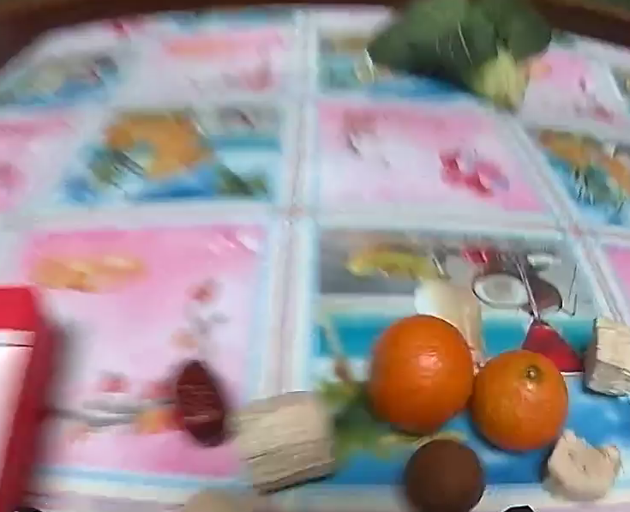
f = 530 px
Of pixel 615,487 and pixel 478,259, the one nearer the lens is pixel 615,487.
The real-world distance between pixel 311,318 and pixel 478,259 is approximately 8.4 centimeters.
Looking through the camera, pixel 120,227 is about 24.4 centimeters away.
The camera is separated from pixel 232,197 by 26.4 centimeters.
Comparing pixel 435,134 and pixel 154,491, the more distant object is pixel 435,134.
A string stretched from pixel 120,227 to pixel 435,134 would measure 20.0 centimeters.
